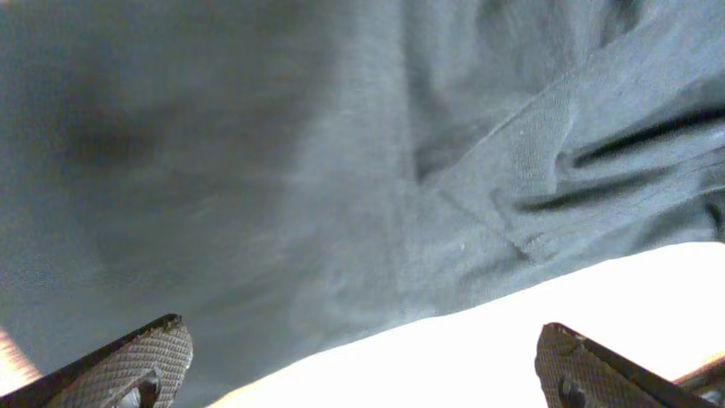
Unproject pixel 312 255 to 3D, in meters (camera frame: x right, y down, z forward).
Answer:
(-0.027, 0.026, 0.193)

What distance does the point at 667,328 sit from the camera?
0.289 metres

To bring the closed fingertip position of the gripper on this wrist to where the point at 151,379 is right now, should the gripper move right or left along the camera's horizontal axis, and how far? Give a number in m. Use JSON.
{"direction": "left", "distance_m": 0.045}

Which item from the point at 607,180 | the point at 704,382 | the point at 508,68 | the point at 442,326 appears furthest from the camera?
the point at 704,382

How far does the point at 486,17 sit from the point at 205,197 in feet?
0.486

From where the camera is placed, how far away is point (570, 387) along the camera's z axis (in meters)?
0.081

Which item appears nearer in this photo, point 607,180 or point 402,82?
point 402,82

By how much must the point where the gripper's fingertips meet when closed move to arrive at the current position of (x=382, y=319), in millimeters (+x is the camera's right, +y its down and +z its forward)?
(12, 35, 128)

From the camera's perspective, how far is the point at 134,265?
0.575ft

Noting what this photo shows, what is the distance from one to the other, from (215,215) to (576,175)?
19.2cm

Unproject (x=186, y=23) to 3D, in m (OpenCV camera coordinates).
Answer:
(-0.067, -0.069, 0.138)

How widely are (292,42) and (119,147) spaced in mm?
84

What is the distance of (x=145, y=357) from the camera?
0.077 metres

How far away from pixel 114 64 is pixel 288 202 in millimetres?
88

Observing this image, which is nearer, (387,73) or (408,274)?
(387,73)

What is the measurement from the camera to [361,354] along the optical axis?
23.2 centimetres

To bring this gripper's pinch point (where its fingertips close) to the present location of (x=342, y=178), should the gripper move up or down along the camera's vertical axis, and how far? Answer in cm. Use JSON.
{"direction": "up", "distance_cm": 4.6}

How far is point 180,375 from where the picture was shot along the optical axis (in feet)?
0.305

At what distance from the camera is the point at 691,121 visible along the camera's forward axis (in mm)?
196

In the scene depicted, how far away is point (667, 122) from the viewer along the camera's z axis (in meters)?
0.196

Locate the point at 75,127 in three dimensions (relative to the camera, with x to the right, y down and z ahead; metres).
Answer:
(-0.115, -0.031, 0.145)

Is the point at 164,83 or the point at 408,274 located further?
the point at 408,274

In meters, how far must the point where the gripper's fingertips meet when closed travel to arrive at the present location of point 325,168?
0.096

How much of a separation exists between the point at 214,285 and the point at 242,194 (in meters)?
0.054

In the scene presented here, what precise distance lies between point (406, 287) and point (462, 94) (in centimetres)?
11.1

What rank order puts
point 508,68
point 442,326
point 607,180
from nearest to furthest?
point 508,68 → point 607,180 → point 442,326

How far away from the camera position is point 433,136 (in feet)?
0.585
